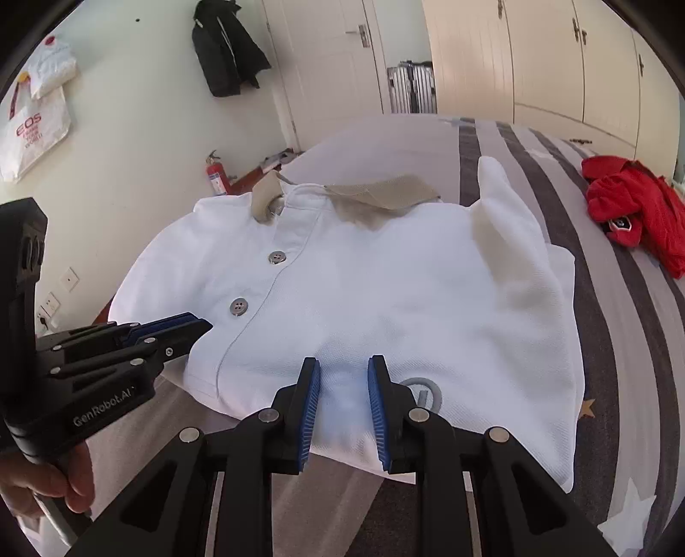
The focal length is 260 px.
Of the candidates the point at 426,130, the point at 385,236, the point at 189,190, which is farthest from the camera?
the point at 189,190

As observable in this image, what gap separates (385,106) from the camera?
1502 mm

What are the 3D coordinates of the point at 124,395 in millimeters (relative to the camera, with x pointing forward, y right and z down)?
(78, -93, 41)

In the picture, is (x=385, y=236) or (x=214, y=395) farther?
(x=385, y=236)

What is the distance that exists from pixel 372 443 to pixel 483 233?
13.9 centimetres

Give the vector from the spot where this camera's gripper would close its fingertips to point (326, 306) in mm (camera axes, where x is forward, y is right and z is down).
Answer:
(18, -10, -33)

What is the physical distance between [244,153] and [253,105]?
0.415 meters

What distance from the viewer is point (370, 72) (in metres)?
1.332

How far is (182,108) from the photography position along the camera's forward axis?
1.058 metres

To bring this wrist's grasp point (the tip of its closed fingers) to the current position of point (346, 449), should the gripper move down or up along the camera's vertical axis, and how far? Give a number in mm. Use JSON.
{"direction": "down", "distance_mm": 28}

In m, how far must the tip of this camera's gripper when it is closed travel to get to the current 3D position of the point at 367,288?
0.050

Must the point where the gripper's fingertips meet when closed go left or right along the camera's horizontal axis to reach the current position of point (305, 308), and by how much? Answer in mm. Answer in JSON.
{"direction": "left", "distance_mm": 23}

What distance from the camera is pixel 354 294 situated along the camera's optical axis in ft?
0.495

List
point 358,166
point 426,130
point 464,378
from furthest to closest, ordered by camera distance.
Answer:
1. point 426,130
2. point 358,166
3. point 464,378

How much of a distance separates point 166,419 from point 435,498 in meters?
0.176

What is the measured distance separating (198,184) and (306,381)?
1743mm

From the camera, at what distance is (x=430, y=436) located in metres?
0.066

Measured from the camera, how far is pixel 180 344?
0.134 meters

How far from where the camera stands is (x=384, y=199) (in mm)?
183

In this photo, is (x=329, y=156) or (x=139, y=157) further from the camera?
(x=139, y=157)

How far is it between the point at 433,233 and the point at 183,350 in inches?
6.93

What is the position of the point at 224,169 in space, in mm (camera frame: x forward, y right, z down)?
(1533, -821, -894)

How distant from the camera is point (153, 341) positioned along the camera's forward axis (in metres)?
0.116

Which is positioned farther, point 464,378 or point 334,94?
point 334,94

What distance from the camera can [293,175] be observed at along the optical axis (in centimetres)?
38.5

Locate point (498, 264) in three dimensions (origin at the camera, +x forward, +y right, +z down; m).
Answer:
(0.135, 0.090, -0.020)

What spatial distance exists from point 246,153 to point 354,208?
1.939m
